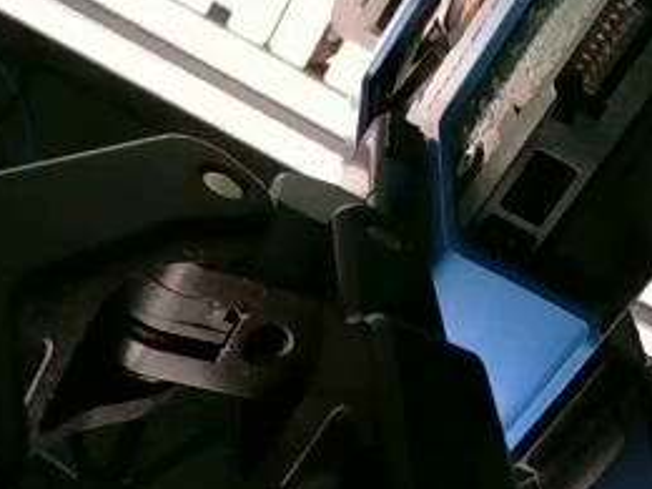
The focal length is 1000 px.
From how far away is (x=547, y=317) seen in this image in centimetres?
13.1

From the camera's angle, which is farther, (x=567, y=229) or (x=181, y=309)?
(x=567, y=229)

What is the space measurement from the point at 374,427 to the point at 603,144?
0.190 feet

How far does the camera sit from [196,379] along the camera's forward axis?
110 mm

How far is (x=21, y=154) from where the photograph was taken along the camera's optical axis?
1311mm

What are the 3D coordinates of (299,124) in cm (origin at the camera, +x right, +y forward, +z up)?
(-1.0, 38.4, 4.6)

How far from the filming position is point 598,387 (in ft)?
0.431

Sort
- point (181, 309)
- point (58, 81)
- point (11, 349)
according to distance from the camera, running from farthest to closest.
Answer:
point (58, 81) → point (181, 309) → point (11, 349)

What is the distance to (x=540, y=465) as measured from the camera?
0.130 metres

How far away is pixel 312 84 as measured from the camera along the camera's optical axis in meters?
0.373

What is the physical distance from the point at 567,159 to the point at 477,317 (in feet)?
0.079

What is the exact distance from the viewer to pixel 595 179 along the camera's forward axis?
12.8 cm

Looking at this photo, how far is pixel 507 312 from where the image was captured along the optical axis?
0.430 ft

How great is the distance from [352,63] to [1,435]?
12.27 inches

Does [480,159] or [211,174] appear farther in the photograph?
[480,159]

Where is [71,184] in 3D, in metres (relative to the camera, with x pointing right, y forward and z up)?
(-0.025, 0.100, 0.006)

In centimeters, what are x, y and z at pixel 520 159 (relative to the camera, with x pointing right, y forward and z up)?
(2.6, 13.0, 1.1)

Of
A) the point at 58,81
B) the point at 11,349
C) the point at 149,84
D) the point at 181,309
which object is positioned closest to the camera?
the point at 11,349

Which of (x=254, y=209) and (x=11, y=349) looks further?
(x=254, y=209)

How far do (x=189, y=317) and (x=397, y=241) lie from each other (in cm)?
2.7

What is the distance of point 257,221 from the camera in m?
0.112

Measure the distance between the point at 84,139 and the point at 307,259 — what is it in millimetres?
1224
